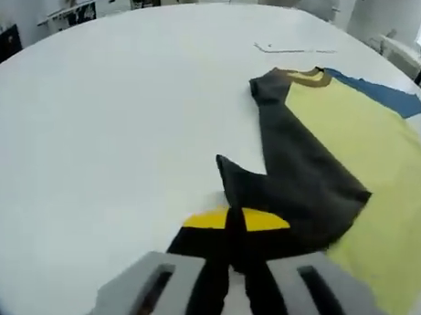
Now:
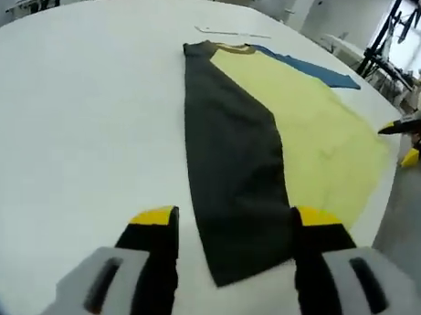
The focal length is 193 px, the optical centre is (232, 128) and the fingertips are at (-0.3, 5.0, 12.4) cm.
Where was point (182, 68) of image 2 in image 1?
[253, 116]
